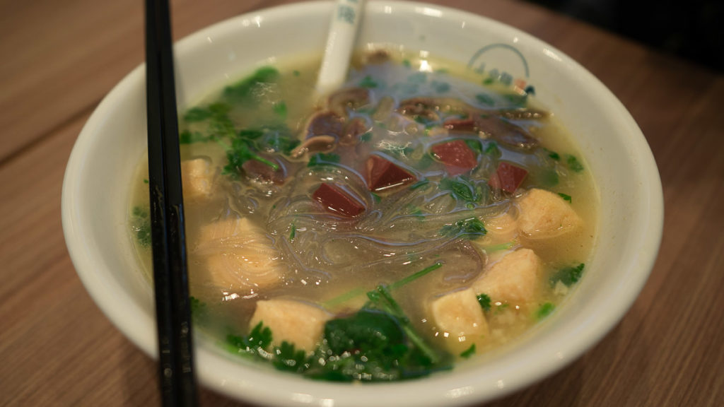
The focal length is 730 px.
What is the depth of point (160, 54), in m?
0.271
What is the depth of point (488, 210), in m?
0.258
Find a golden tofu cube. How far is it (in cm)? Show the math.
Location: (511, 278)
Edge pixels: (477, 293), (540, 261)
Span in the image = sqrt((540 - 477)^2 + (293 - 261)^2) = 71 px
Actual span: about 2.2 cm
Depth = focal length * actual span / span in the image = 730 * 2.2 / 71 = 22.6 cm
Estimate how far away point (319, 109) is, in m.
0.304
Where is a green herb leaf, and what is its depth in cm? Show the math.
Location: (250, 85)
Edge pixels: (228, 98), (277, 70)
Span in the image = sqrt((277 - 228)^2 + (98 - 70)^2) = 56 px
Actual span: about 2.5 cm
Depth = focal length * actual span / span in the image = 730 * 2.5 / 56 = 32.6 cm
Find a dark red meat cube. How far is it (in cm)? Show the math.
Location: (337, 201)
Edge pixels: (315, 191), (363, 211)
Span in the image = sqrt((363 - 315)^2 + (211 - 191)^2) = 52 px
Actual span: about 1.8 cm
Depth = focal length * actual span / span in the image = 730 * 1.8 / 52 = 25.3 cm
